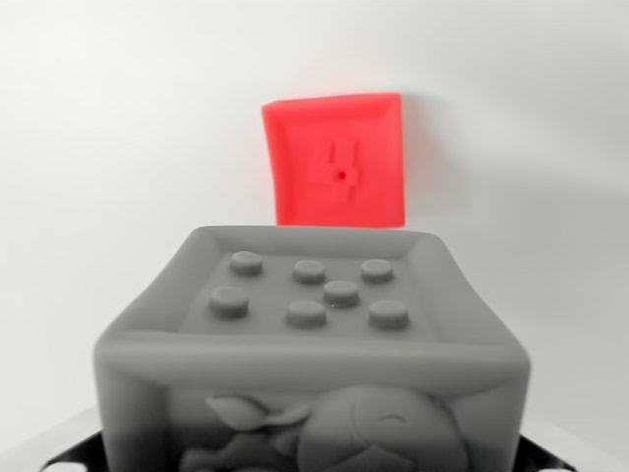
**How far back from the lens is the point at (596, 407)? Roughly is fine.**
The distance between the lens and the point at (596, 407) is 29 centimetres.

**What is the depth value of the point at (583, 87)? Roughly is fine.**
The camera is separated from the point at (583, 87) by 24 centimetres.

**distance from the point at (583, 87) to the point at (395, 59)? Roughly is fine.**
The distance from the point at (583, 87) to the point at (395, 59) is 9 centimetres.

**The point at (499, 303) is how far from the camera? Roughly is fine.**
The distance from the camera to the point at (499, 303) is 27 centimetres.

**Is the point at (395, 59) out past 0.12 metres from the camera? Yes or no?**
yes

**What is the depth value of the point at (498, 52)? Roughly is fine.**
Measured from the camera, the point at (498, 52) is 23 centimetres away.

